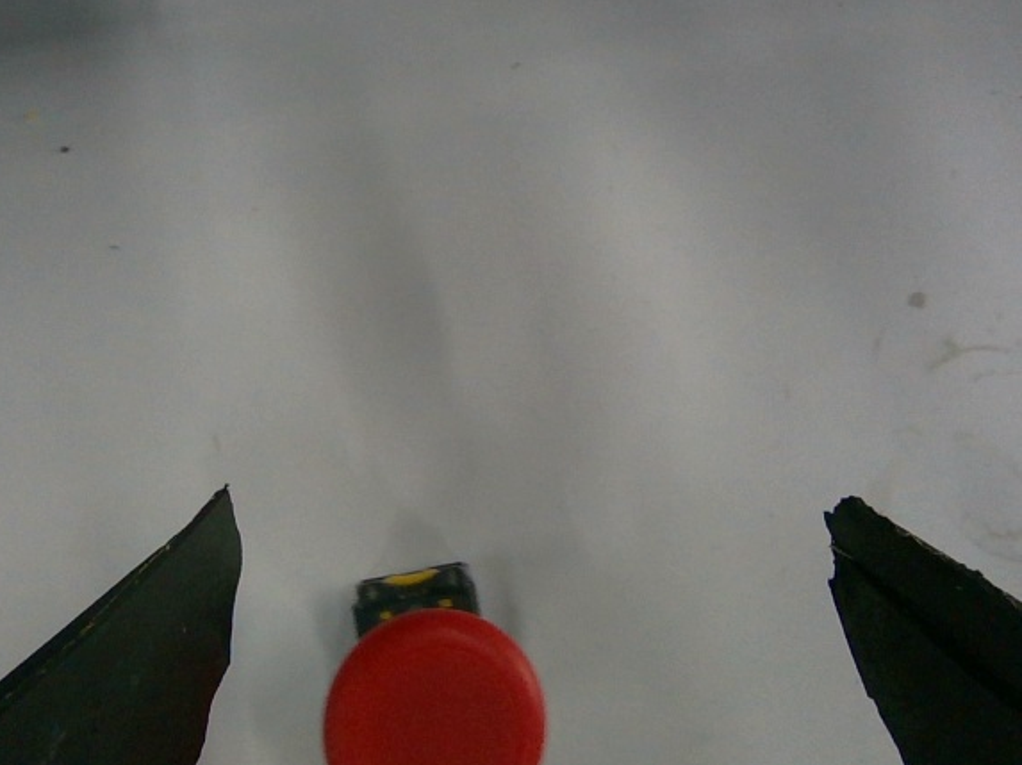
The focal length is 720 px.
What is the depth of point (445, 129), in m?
0.217
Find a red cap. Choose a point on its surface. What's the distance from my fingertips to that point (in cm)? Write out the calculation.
Where the fingertips would meet: at (528, 538), depth ≈ 10.0 cm
Red cap: at (437, 705), depth ≈ 11.9 cm
Ahead = object depth - fingertip depth = 11.9 - 10.0 = 1.9 cm
Right of the fingertips ≈ -1.4 cm
Down from the fingertips ≈ 3.2 cm
Total distance = √(ahead² + right² + down²) = √(1.9² + (-1.4)² + 3.2²) = 4.0 cm
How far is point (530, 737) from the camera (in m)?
0.119
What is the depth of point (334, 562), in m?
0.194
